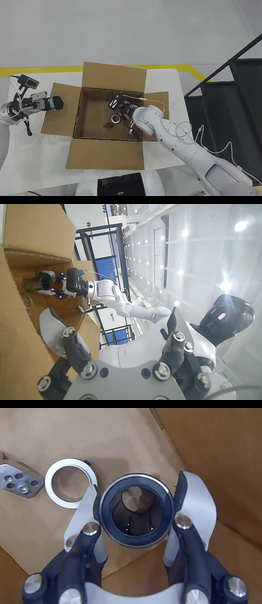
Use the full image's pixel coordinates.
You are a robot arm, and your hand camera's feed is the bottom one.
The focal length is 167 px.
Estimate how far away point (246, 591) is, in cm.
6.5
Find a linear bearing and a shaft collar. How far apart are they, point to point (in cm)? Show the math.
Linear bearing: pixel (136, 519), depth ~ 11.9 cm
Shaft collar: pixel (51, 484), depth ~ 15.9 cm
Gap across the image ~ 8.6 cm
Depth gap = 15.9 - 11.9 = 4.0 cm
Straight-line distance = sqrt(gap across the image**2 + depth gap**2) = sqrt(8.6**2 + 4.0**2) = 9.5 cm
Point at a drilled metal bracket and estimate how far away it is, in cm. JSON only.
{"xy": [12, 474], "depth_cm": 14.2}
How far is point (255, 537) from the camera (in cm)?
13.0
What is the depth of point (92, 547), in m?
0.077
